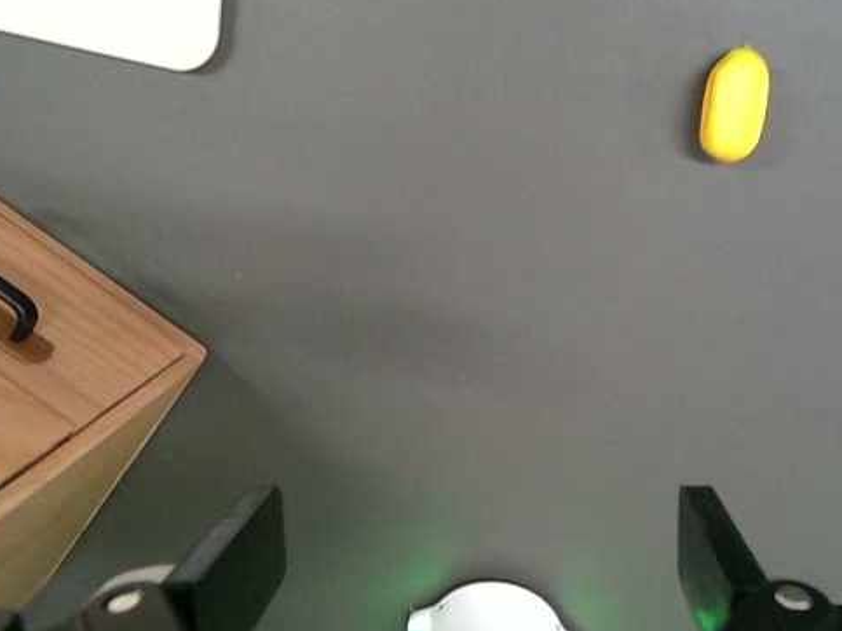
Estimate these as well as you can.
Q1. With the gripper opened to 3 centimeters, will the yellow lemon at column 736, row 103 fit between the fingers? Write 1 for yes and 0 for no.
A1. 0

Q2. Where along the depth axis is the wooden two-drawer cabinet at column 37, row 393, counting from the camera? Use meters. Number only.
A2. 0.477

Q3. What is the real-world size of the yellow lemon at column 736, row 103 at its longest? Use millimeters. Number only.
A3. 87

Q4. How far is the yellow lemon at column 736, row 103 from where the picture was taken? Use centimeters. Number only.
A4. 49.7

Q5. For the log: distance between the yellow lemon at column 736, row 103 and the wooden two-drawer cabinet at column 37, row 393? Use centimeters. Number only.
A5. 54.9

